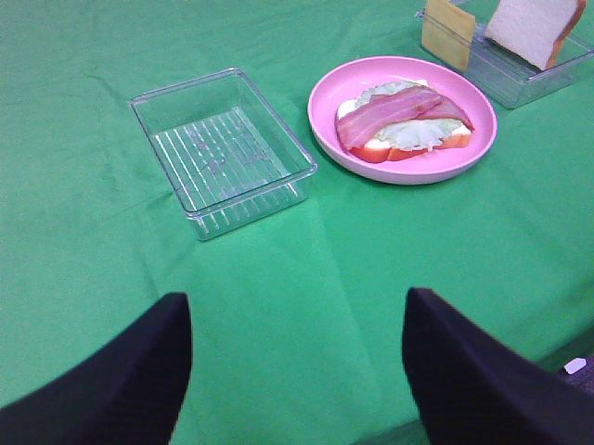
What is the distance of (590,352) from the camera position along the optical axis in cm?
42.0

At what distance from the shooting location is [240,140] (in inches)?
20.89

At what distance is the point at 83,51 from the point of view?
2.140ft

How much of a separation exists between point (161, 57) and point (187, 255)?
0.34 metres

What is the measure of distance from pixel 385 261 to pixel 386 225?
1.68 inches

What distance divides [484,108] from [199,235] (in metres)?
0.35

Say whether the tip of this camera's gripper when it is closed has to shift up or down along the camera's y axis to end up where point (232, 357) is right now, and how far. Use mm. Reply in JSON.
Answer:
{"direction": "down", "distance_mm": 92}

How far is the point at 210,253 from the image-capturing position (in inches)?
16.93

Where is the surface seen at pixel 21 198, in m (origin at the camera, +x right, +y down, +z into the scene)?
(-0.280, -0.003, 0.473)

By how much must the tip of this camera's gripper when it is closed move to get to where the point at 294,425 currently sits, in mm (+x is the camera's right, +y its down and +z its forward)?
(0, 130, 214)

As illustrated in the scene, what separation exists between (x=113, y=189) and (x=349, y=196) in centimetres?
24.7

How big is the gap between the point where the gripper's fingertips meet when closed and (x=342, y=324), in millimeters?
277

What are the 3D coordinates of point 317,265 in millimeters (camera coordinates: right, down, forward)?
(21, 59, 423)

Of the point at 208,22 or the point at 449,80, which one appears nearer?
the point at 449,80

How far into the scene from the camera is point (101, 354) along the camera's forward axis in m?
0.09

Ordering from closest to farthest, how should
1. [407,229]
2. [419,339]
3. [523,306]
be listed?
[419,339], [523,306], [407,229]

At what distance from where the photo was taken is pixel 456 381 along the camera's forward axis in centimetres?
8.9

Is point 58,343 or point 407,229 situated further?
point 407,229

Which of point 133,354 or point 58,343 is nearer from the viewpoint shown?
point 133,354

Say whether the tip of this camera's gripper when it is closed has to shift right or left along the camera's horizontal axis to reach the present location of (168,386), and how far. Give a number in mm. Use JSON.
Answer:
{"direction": "left", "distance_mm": 28}

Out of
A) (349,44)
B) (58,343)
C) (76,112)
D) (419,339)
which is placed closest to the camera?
(419,339)

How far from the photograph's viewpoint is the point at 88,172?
0.50 meters

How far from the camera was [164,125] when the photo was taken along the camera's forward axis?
540mm

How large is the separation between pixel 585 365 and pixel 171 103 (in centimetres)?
49.8

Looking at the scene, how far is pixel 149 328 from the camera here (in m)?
0.10

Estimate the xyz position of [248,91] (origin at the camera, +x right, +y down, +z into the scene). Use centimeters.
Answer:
(-5.5, -12.9, 53.2)

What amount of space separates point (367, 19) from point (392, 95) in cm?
23.6
